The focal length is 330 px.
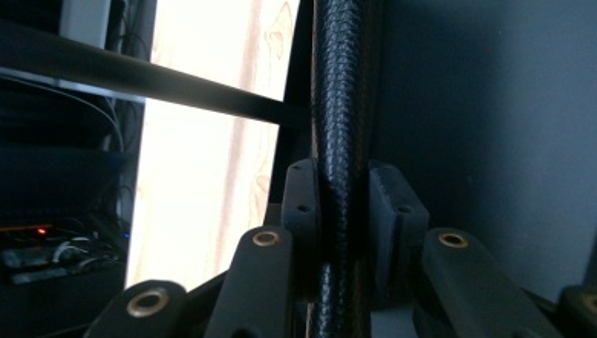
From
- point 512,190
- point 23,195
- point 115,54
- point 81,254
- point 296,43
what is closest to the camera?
point 115,54

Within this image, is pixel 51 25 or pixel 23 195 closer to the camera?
pixel 23 195

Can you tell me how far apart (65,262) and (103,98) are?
766 mm

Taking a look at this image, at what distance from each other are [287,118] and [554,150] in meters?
0.118

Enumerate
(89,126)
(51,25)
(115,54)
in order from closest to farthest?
1. (115,54)
2. (51,25)
3. (89,126)

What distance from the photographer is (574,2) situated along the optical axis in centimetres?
12.9

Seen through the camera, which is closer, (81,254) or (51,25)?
(51,25)

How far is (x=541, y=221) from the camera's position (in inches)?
5.36

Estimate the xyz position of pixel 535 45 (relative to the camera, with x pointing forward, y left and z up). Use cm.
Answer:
(13.7, -10.1, 5.3)

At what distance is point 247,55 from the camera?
250mm

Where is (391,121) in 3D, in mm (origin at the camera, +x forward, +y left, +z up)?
(176, -50, 25)

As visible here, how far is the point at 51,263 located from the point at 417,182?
1635mm

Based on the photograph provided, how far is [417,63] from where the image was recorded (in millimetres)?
169

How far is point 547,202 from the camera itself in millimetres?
135

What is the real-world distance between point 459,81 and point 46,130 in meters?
1.778

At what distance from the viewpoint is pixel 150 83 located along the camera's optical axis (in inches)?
4.55

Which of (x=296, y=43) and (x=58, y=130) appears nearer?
(x=296, y=43)

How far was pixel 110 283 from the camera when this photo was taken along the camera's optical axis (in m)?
1.325

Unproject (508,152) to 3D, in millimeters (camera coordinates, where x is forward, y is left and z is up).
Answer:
(143, -93, 7)

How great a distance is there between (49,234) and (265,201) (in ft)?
5.174

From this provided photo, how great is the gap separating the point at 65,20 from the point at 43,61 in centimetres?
152.4

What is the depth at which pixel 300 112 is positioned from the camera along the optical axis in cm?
17.2

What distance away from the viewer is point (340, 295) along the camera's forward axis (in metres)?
0.089
